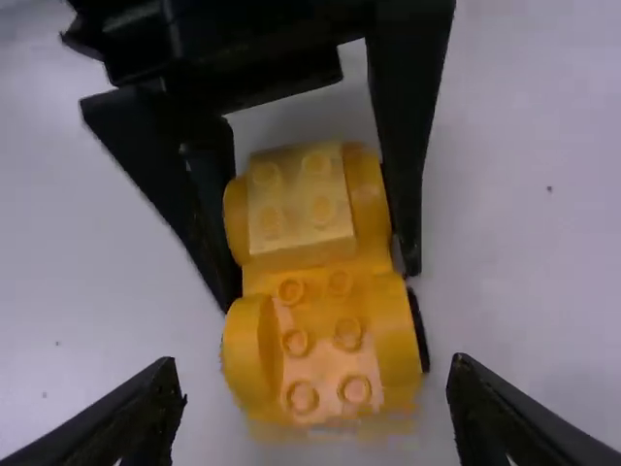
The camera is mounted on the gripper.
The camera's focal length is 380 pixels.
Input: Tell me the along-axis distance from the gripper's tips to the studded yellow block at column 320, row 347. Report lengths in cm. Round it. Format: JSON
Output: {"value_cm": 2}
